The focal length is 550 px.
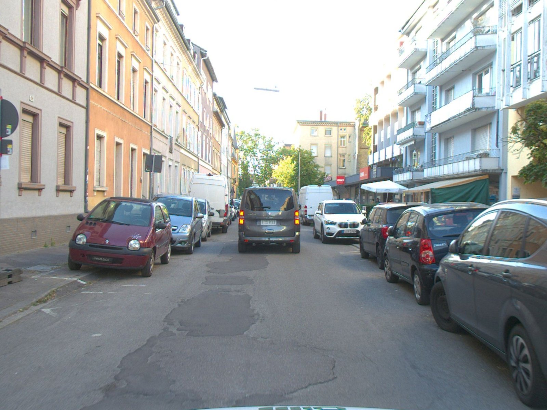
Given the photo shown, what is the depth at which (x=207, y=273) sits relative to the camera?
38.6ft

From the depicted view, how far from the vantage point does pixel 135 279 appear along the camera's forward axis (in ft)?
35.1

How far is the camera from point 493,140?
2625cm

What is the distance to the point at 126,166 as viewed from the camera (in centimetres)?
2374

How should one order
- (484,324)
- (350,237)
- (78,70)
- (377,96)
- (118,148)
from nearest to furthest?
1. (484,324)
2. (78,70)
3. (350,237)
4. (118,148)
5. (377,96)

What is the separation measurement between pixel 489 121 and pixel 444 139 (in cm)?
689

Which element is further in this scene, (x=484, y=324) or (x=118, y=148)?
(x=118, y=148)

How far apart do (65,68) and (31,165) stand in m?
3.87

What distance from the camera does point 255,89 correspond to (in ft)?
95.6

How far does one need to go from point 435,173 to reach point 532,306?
2880 cm

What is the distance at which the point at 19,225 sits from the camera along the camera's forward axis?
13.1 metres

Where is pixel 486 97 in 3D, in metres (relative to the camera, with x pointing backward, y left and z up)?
(-25.99, -10.03, 4.84)

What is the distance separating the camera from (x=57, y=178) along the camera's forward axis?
51.9 feet

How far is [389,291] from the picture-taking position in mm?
9858

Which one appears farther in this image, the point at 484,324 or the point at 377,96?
the point at 377,96

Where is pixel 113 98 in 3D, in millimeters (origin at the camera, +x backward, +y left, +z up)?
(-21188, 6142, 3888)

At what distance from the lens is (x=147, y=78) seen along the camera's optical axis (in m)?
27.4

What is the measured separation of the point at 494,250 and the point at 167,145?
2951cm

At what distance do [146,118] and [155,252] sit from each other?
18.1 m

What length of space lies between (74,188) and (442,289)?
1295 centimetres

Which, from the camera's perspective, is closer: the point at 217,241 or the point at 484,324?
the point at 484,324

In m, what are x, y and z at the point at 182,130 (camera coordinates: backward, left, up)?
(-39.64, 6.55, 5.13)

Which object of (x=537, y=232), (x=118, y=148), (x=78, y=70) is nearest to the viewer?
(x=537, y=232)
